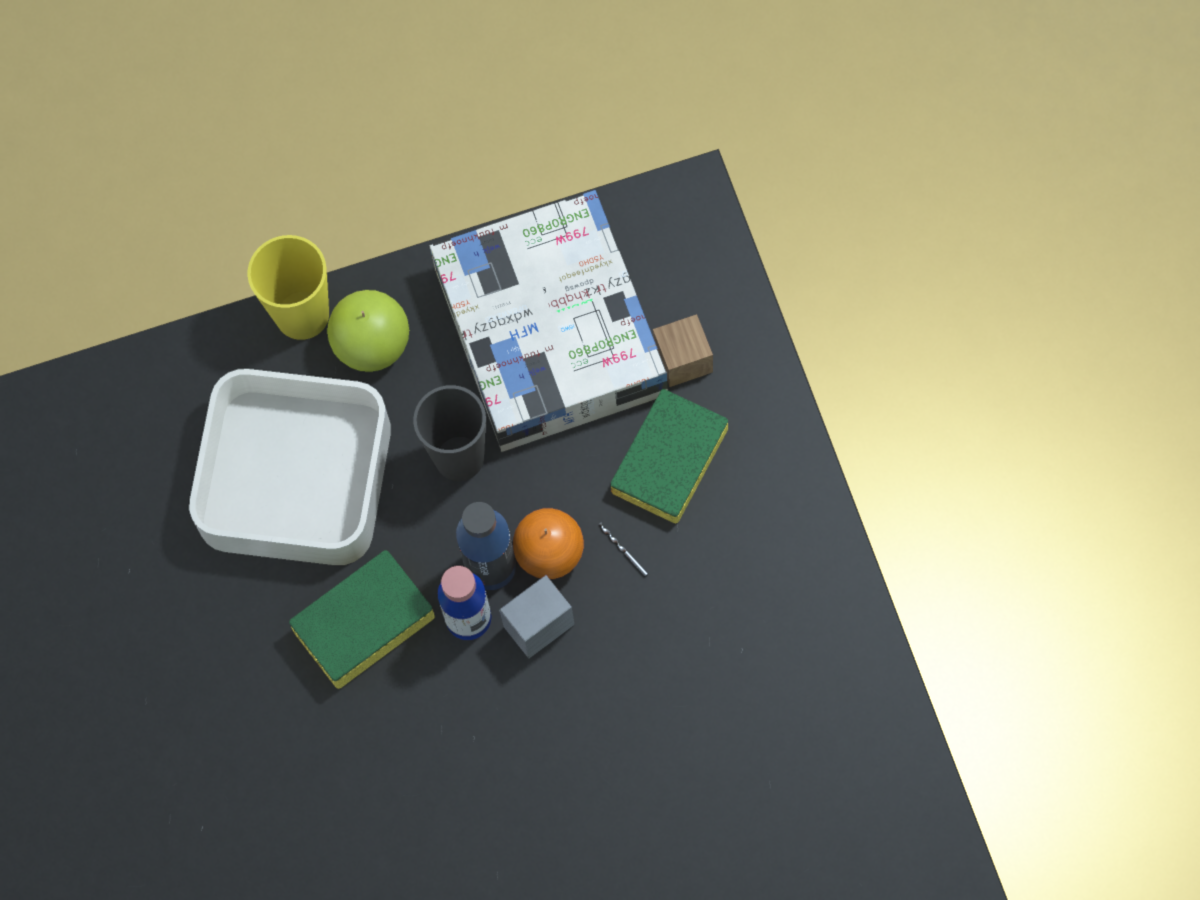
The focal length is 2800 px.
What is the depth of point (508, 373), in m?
2.665
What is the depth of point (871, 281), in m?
3.467
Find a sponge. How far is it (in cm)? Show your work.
Location: (362, 619)
Edges: (312, 655), (411, 582)
Size in the image = sqrt((411 - 312)^2 + (655 - 582)^2) = 123 px
Physical size ≈ 11.4 cm
Depth = focal length * physical size / size in the image = 2800 * 11.4 / 123 = 259.5 cm
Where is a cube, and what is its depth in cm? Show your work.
Location: (683, 350)
Edges: (674, 322), (693, 378)
Size in the image = sqrt((693 - 674)^2 + (378 - 322)^2) = 59 px
Physical size ≈ 5.7 cm
Depth = focal length * physical size / size in the image = 2800 * 5.7 / 59 = 270.5 cm
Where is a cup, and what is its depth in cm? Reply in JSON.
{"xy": [452, 430], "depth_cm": 268.9}
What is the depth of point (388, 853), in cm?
256.7
